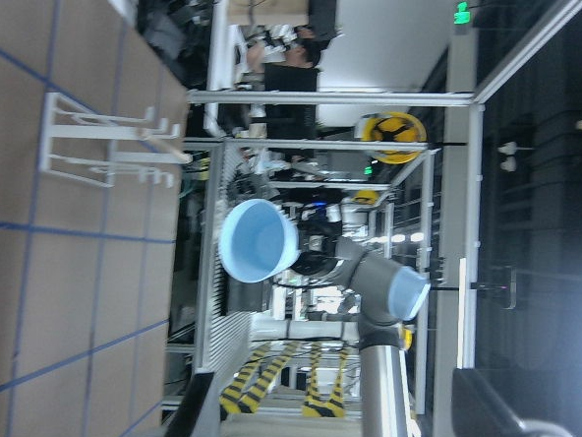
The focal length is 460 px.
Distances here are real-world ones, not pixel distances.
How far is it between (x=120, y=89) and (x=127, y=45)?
0.09 metres

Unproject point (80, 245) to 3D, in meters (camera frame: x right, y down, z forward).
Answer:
(-0.372, 0.048, 0.810)

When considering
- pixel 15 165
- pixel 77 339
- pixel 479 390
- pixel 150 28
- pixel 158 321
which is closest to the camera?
pixel 479 390

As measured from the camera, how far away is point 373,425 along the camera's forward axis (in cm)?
66.9

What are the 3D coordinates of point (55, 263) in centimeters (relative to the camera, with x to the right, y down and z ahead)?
(-38.2, 7.3, 74.5)

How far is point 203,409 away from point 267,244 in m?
0.41

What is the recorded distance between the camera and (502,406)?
121 millimetres

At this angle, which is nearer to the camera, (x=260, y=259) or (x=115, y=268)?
(x=260, y=259)

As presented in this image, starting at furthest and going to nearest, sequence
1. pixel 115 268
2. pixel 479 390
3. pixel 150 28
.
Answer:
pixel 150 28, pixel 115 268, pixel 479 390

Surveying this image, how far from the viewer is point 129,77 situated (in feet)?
3.07

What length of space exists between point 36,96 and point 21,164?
0.11 m

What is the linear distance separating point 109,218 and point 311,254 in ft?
1.61

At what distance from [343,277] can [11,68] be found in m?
0.54

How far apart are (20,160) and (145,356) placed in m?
0.62

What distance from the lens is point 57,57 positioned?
0.72 m

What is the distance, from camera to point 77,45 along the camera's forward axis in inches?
30.15

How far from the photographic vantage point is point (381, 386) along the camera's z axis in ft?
2.25

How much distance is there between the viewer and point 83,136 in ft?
2.48

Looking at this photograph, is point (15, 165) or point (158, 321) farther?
point (158, 321)

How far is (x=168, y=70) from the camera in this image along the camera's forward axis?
1.12 meters

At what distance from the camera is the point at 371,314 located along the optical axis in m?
0.72

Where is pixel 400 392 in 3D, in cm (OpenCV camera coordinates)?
(16.6, 26.3, 68.7)
